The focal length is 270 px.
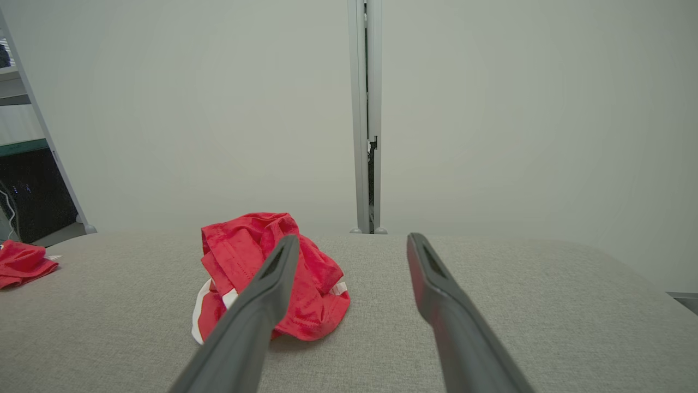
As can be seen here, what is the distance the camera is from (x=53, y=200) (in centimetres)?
145.5

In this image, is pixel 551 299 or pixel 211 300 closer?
pixel 211 300

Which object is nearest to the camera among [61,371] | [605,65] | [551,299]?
[61,371]

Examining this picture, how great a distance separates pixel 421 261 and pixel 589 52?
2.508 ft

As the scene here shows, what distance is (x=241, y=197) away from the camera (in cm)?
80.9

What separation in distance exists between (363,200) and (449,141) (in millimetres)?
272

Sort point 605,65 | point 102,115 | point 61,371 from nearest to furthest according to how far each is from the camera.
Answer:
point 61,371
point 605,65
point 102,115

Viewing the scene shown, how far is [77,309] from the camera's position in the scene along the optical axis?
30.9 centimetres

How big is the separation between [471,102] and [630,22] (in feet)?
1.123

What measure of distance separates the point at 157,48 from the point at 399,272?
32.43 inches

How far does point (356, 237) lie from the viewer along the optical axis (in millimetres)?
477

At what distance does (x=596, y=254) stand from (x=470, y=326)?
0.491 metres

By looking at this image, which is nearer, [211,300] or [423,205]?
[211,300]

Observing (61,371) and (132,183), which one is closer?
(61,371)

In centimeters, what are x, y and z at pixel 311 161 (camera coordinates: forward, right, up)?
(73.7, -10.3, 15.6)

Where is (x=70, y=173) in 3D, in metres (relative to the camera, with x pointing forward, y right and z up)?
(0.861, -0.934, 0.152)

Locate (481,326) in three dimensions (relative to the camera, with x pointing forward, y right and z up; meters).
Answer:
(0.066, 0.033, -0.027)

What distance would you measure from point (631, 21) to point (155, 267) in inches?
39.28

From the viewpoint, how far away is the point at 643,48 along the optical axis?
0.522 m

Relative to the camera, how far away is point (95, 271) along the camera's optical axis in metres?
0.391

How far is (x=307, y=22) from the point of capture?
0.609 metres

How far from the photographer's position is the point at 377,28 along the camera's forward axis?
0.600 metres

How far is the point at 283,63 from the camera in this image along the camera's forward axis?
0.650m
